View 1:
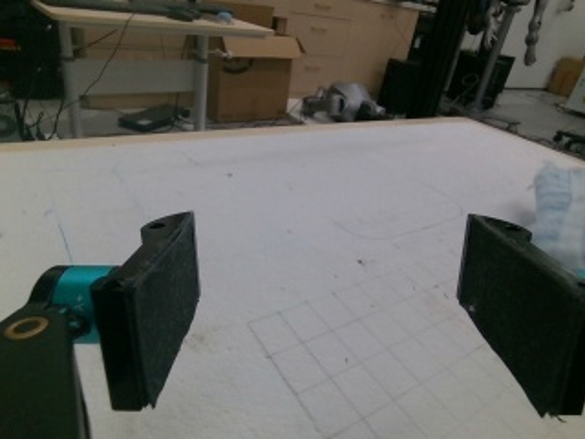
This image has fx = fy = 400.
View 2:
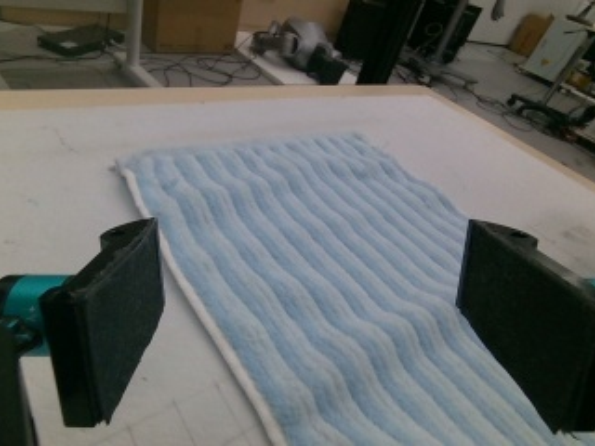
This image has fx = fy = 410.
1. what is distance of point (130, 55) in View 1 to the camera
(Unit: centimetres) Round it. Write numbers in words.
one hundred eighty-five centimetres
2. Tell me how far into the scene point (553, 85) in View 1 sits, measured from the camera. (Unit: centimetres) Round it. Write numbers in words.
four hundred twenty-eight centimetres
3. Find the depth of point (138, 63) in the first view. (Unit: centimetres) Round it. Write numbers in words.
one hundred seventy-seven centimetres
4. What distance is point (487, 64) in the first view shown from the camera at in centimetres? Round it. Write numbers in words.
three hundred thirty centimetres
